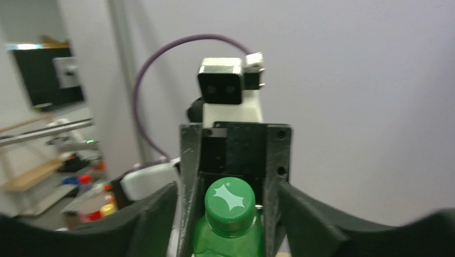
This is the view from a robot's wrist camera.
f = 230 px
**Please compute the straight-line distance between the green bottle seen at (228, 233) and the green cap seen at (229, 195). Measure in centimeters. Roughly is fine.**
It's about 2 centimeters.

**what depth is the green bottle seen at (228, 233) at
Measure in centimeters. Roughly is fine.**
Roughly 14 centimeters from the viewpoint.

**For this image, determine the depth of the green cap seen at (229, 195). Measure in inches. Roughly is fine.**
It's 6 inches away.

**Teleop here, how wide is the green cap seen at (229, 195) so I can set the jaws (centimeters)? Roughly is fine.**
Probably around 3 centimeters.

